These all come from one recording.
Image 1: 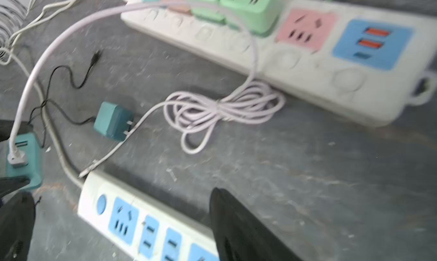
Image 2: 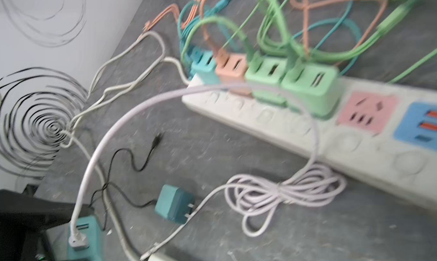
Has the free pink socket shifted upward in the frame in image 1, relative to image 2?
yes
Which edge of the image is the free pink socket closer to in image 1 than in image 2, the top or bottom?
top
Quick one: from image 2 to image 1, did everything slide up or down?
up
